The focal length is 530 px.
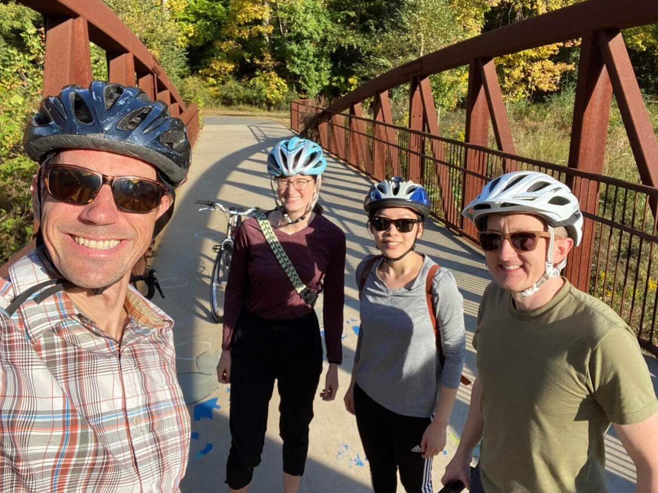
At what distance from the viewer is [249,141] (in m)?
16.9

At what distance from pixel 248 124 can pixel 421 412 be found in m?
22.9

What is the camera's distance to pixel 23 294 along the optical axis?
1.16 meters

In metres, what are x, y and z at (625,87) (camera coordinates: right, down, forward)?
(2.54, -1.37, 4.44)

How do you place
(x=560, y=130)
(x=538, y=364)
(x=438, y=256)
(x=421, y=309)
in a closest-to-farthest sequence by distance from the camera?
1. (x=538, y=364)
2. (x=421, y=309)
3. (x=438, y=256)
4. (x=560, y=130)

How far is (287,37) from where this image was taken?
32.1 meters

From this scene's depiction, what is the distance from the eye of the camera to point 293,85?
109 feet

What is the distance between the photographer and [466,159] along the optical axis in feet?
23.5

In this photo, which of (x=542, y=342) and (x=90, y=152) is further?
(x=542, y=342)

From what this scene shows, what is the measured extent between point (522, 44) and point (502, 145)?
126cm

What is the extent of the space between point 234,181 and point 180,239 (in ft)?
12.0

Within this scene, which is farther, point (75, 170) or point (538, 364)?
point (538, 364)

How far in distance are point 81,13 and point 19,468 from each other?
114 inches

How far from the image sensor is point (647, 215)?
8.94 metres

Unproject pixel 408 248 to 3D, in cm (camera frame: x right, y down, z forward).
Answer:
(35, 1, 235)

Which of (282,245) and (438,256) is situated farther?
(438,256)

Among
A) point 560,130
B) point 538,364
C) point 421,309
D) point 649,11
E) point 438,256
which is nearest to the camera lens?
point 538,364

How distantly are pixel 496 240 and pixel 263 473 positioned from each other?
2.09m

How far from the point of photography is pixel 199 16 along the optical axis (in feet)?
113

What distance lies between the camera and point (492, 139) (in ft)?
51.1

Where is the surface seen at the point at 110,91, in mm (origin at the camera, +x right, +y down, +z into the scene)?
(-602, -428, 1453)

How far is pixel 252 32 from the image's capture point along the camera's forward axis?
1287 inches

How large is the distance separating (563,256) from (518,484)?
29.0 inches
